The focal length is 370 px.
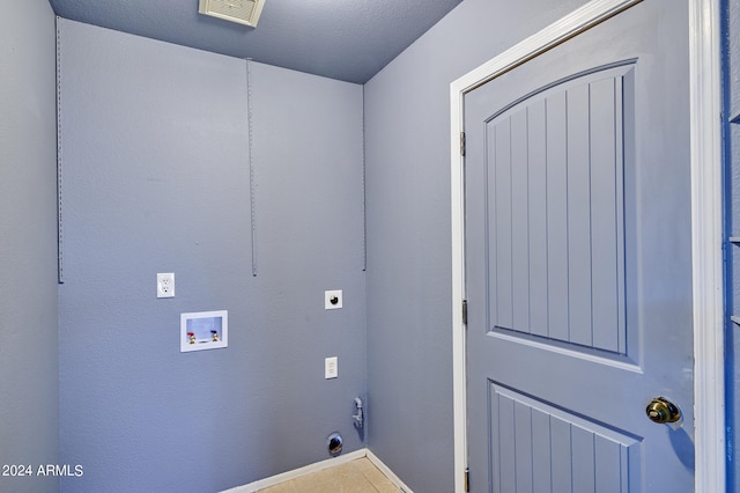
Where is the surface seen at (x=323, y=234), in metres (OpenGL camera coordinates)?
(-0.30, 0.08, -2.33)

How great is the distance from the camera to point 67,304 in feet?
5.71

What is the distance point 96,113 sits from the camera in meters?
1.80

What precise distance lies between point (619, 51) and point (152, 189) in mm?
2056

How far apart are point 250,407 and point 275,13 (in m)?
2.07

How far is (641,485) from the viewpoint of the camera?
103 centimetres

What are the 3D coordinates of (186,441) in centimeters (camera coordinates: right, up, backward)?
(-98, -104, -195)

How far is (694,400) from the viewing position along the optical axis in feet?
3.01

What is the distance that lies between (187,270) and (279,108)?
3.55 feet

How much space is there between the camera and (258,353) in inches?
83.9

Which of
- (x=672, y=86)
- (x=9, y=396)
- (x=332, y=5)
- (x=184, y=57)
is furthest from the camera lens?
(x=184, y=57)

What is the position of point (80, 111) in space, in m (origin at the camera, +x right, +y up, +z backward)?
(-1.40, 0.65, -1.77)

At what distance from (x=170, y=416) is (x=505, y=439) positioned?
166 centimetres

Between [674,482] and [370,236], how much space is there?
70.0 inches

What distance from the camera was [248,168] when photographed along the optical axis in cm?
212

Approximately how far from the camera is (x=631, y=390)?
3.46 ft

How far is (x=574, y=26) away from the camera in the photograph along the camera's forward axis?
118 cm

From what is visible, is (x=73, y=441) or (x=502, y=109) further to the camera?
(x=73, y=441)

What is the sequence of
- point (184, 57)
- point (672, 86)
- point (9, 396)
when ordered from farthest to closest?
point (184, 57), point (9, 396), point (672, 86)

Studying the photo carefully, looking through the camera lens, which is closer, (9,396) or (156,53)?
(9,396)

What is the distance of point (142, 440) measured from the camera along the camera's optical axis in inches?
73.3

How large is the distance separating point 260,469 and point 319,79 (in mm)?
2384
